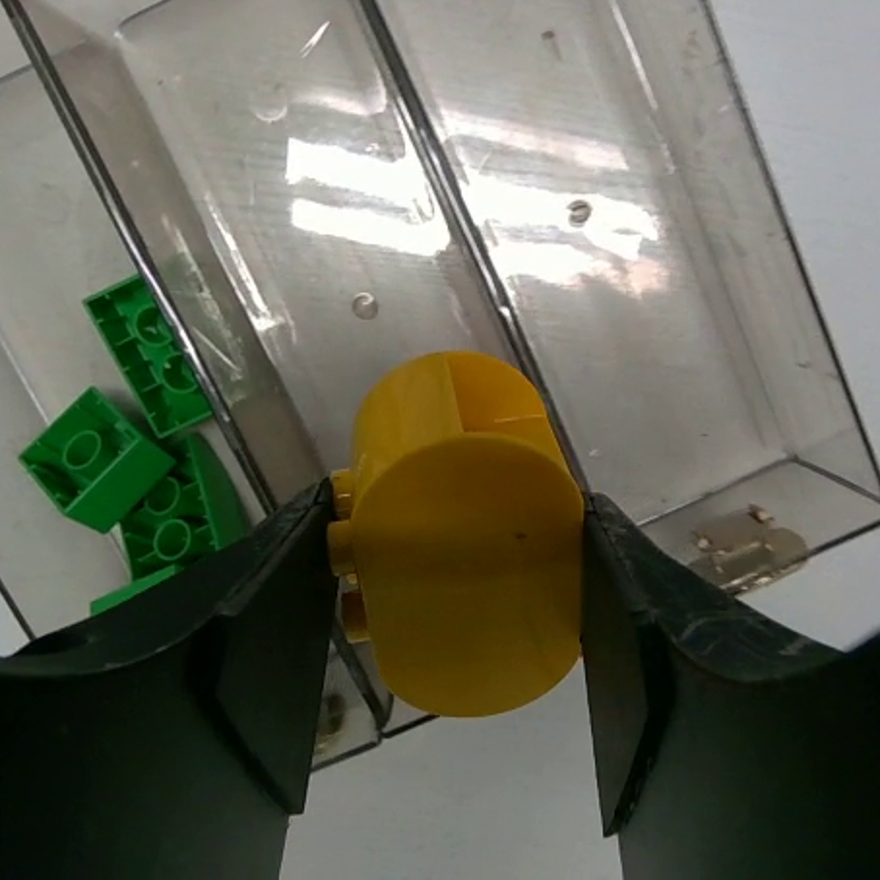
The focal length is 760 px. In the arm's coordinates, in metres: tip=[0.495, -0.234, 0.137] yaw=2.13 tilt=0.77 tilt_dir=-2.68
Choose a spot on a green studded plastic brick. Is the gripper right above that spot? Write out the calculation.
Green studded plastic brick: at (95, 464)
Spot straight below the gripper: (460, 507)
Error right in the image ~ -0.107 m
Error up in the image ~ -0.006 m (as if seen from straight overhead; perspective puts the point's pixel above the landing spot)
Image right, in the arm's axes = (cos(yaw), sin(yaw)) = (cos(2.13), sin(2.13)) = (-0.531, 0.848)
Image up, in the arm's axes = (-sin(yaw), cos(yaw)) = (-0.848, -0.531)
Move = error right * image right + error up * image up = -0.107 * (-0.531, 0.848) + (-0.006) * (-0.848, -0.531) = (0.062, -0.088) m
Goal = tip + move = (0.495, -0.234) + (0.062, -0.088) = (0.557, -0.322) m
Distance to move = sqrt(0.062**2 + (-0.088)**2) = 0.108 m
Lined up (within 0.02 m)? 0.108 >= 0.02, so no
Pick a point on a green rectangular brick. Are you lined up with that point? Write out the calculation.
Green rectangular brick: at (188, 516)
Spot straight below the gripper: (460, 507)
Error right in the image ~ -0.084 m
Error up in the image ~ -0.025 m
Image right, in the arm's axes = (cos(yaw), sin(yaw)) = (cos(2.13), sin(2.13)) = (-0.531, 0.848)
Image up, in the arm's axes = (-sin(yaw), cos(yaw)) = (-0.848, -0.531)
Move = error right * image right + error up * image up = -0.084 * (-0.531, 0.848) + (-0.025) * (-0.848, -0.531) = (0.066, -0.058) m
Goal = tip + move = (0.495, -0.234) + (0.066, -0.058) = (0.561, -0.292) m
Distance to move = sqrt(0.066**2 + (-0.058)**2) = 0.088 m
Lined up (within 0.02 m)? 0.088 >= 0.02, so no
